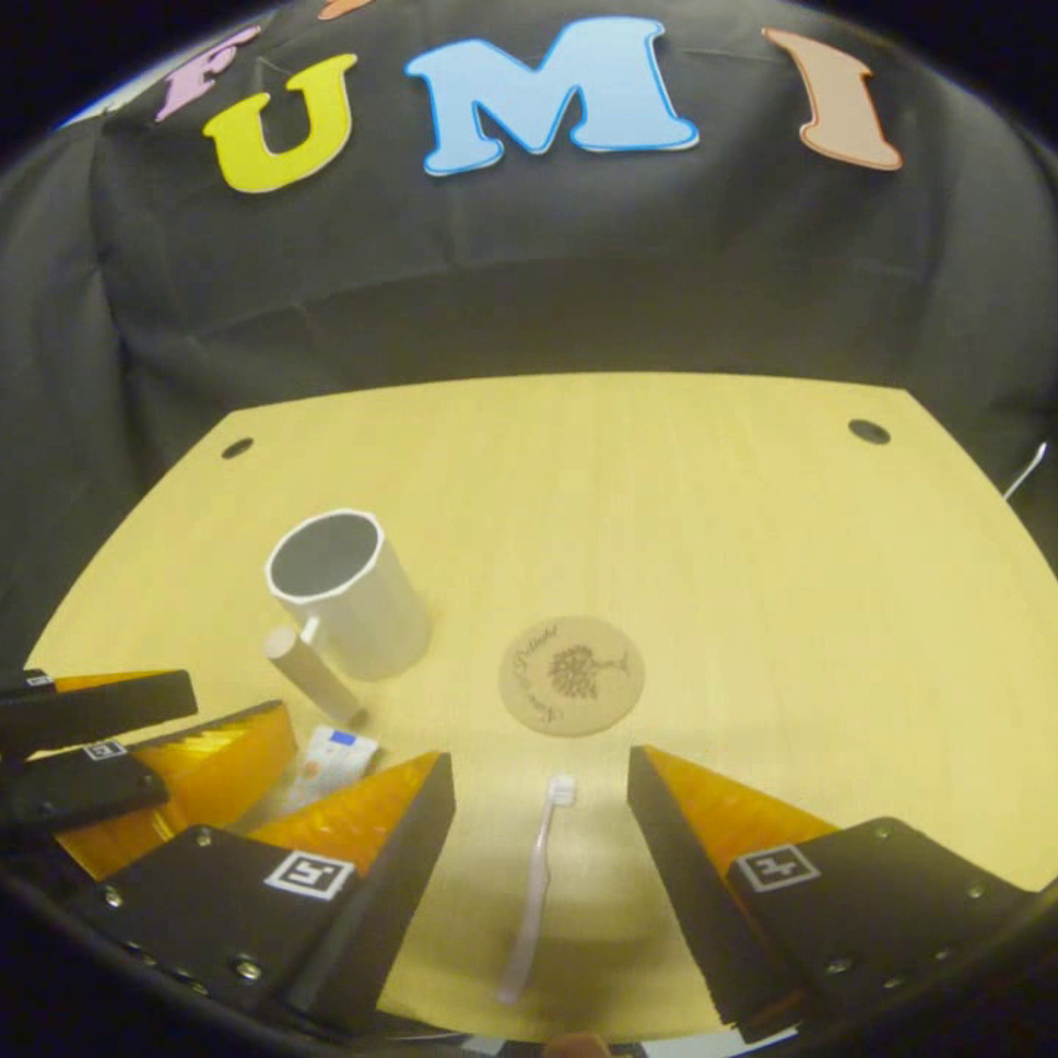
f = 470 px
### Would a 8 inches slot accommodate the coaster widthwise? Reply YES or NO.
YES

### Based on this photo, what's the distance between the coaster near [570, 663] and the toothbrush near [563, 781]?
3.1 inches

